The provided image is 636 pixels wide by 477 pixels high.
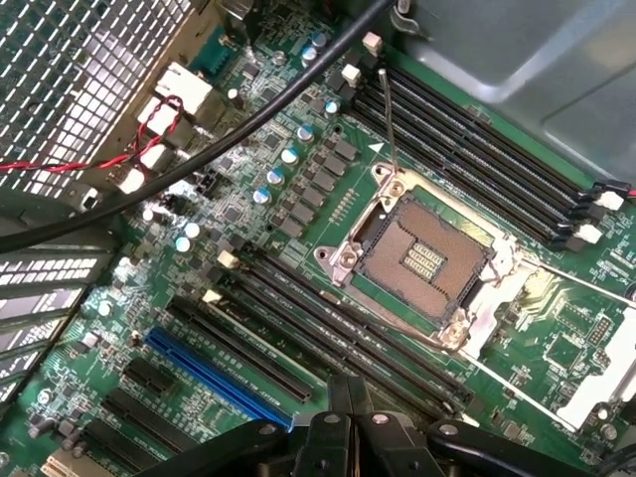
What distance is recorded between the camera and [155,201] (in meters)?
0.217

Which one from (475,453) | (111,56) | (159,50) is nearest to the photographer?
(475,453)

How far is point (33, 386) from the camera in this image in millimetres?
215

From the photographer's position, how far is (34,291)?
171mm

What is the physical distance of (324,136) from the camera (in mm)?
217

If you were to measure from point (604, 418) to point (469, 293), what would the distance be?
0.092 m

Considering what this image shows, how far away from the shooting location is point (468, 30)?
7.11 inches

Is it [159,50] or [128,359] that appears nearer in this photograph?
[159,50]

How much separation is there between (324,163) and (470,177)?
8.1 centimetres

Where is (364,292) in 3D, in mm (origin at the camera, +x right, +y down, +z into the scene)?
(26, 27, 213)

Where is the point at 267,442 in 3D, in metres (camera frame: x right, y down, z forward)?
(-0.012, 0.048, 0.093)

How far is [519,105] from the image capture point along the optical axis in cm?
20.2

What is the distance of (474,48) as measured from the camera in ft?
0.616

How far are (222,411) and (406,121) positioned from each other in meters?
0.188

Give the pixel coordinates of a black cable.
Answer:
[199,164]

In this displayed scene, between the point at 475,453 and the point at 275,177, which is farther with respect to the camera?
the point at 275,177

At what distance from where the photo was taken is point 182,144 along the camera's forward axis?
0.697 feet

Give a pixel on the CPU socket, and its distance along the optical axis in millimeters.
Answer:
(422, 260), 214 millimeters

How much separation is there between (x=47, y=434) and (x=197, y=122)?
0.191 m
